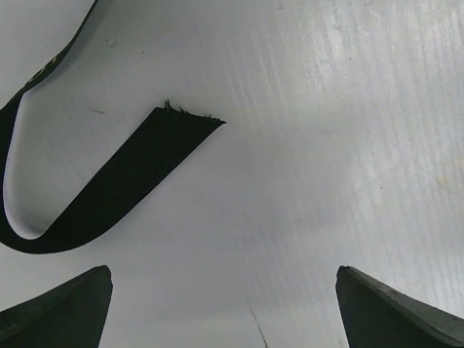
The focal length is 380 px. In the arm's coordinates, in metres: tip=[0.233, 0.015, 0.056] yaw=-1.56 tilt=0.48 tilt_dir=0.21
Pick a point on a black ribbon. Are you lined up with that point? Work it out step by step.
Black ribbon: pixel (171, 133)
Where the gripper would land: (233, 228)
Offset right in the picture ≈ -0.029 m
Offset up in the picture ≈ 0.046 m
Picture right, in the arm's axes = (cos(yaw), sin(yaw)) = (cos(-1.56), sin(-1.56)) = (0.011, -1.000)
Picture up, in the arm's axes = (-sin(yaw), cos(yaw)) = (1.000, 0.011)
Move = offset right × picture right + offset up × picture up = -0.029 × (0.011, -1.000) + 0.046 × (1.000, 0.011) = (0.046, 0.030) m
New position = tip + move = (0.233, 0.015) + (0.046, 0.030) = (0.279, 0.045) m
Distance to move = √(0.046² + 0.030²) = 0.055 m
Lined up (within 0.02 m)? 0.055 ≥ 0.02, so no
